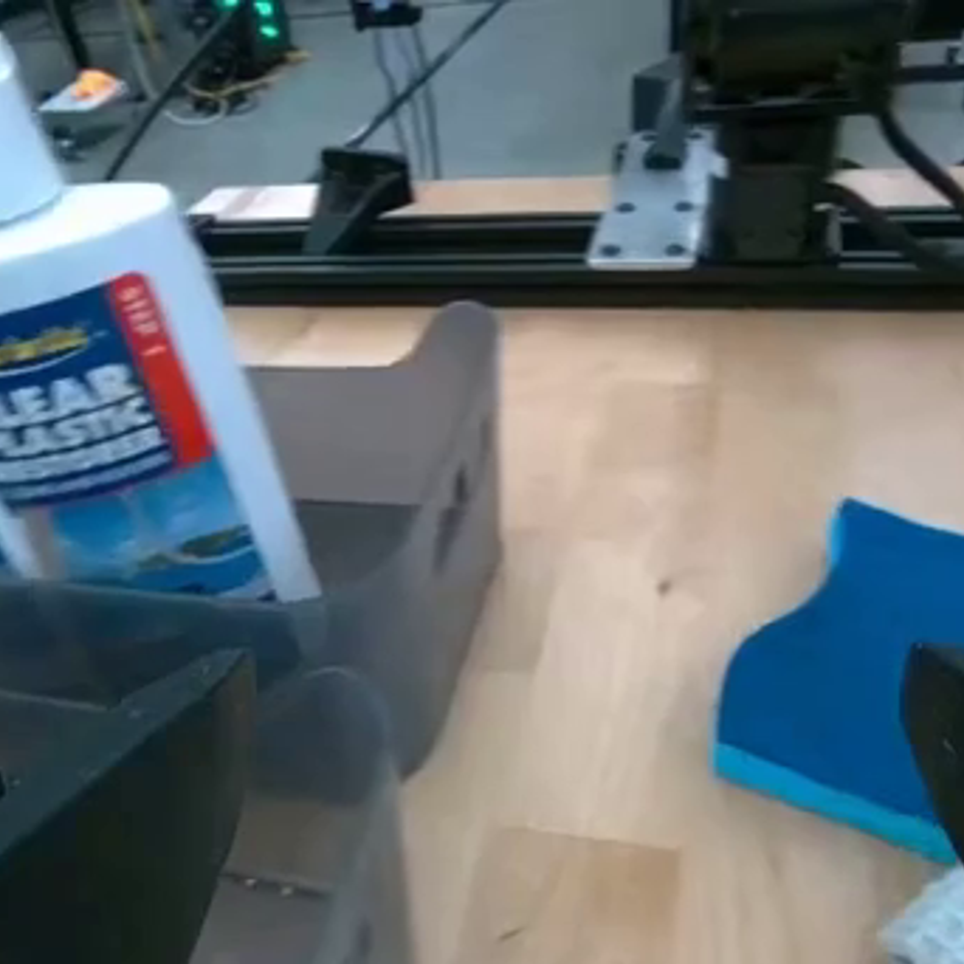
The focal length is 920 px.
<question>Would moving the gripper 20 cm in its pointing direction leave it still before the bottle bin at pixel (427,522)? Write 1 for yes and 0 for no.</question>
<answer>0</answer>
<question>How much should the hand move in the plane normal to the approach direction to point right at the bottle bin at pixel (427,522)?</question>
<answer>You'd move 1.0 in to the left and 0.8 in down.</answer>
